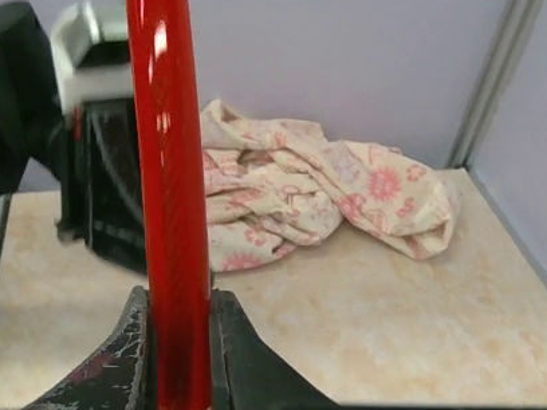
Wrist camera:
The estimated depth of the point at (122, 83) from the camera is 35 cm.
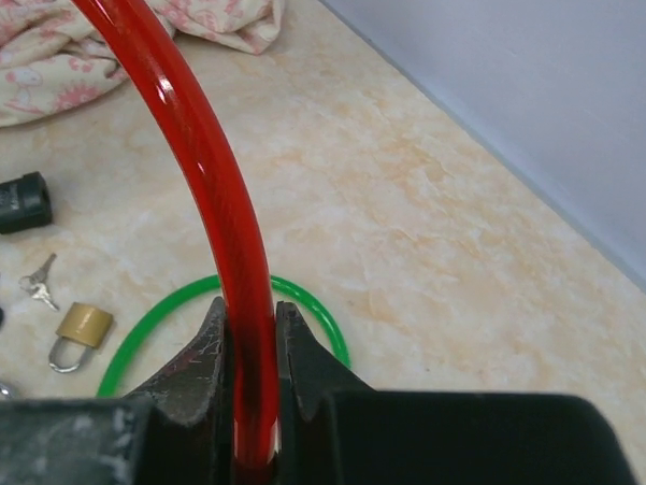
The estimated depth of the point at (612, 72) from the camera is 47 cm.
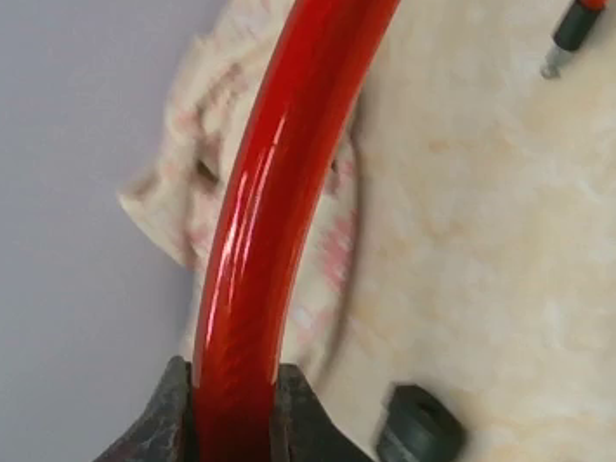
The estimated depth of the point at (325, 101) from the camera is 10 cm.
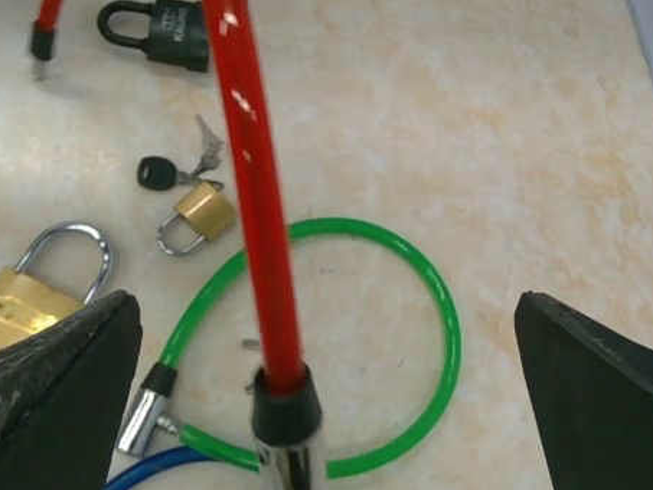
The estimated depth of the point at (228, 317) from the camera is 46 cm.
